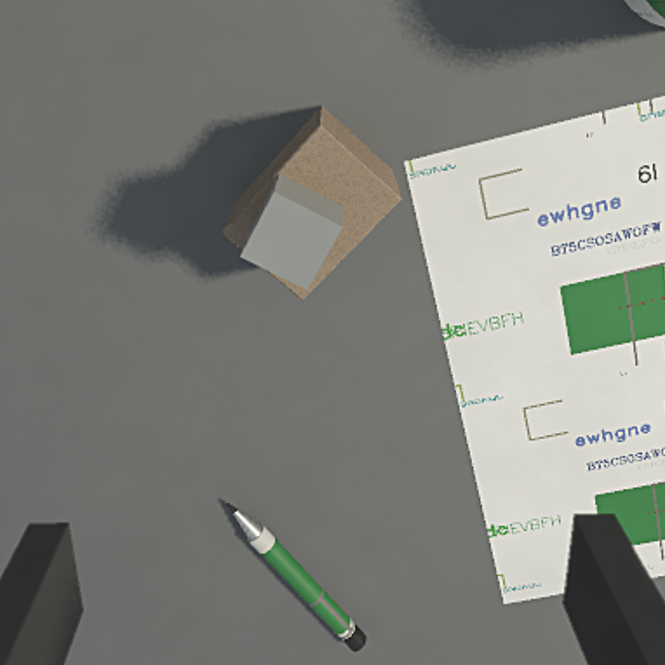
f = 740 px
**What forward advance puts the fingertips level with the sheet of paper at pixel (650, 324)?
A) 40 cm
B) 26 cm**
B) 26 cm

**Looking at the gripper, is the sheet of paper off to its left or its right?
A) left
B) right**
B) right

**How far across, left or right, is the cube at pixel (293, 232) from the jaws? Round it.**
1 cm left.

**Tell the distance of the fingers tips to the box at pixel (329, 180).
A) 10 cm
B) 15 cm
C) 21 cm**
C) 21 cm

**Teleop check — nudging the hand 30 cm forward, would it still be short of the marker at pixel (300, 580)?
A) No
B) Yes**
A) No

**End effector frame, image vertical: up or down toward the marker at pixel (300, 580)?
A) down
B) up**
A) down

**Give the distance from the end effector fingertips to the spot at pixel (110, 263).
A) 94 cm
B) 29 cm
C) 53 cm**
B) 29 cm

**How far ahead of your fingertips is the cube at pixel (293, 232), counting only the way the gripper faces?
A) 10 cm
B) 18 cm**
B) 18 cm

